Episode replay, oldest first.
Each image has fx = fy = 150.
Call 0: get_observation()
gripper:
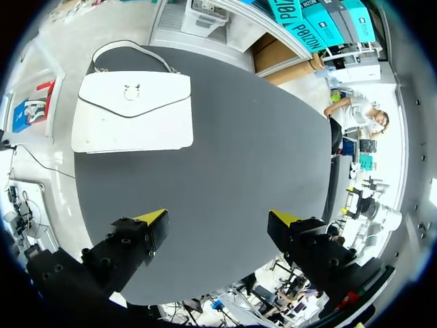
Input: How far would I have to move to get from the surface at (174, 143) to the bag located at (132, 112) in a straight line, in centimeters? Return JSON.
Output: {"value_cm": 8.1}
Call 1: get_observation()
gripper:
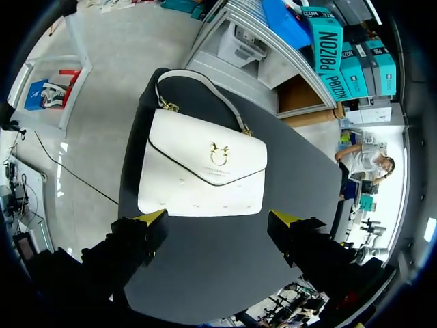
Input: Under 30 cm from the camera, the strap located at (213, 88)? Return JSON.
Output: {"value": true}
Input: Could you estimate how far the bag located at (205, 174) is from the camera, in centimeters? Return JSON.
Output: {"value_cm": 19.0}
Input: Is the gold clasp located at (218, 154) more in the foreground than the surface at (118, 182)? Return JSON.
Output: {"value": true}
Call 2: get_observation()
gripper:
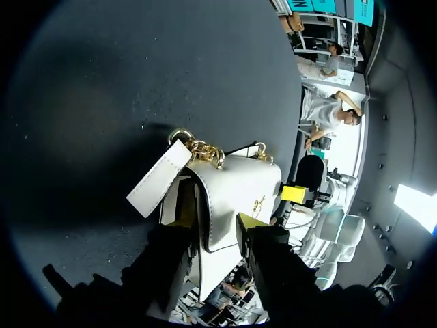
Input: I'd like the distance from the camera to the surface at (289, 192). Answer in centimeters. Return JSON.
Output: {"value_cm": 21.7}
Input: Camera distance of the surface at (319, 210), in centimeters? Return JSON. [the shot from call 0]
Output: {"value_cm": 73.7}
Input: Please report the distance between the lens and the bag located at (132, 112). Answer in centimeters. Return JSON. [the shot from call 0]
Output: {"value_cm": 17.7}
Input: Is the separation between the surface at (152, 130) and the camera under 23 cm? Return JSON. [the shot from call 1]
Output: {"value": true}
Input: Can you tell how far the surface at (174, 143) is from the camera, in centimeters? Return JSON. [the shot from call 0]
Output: {"value_cm": 21.4}
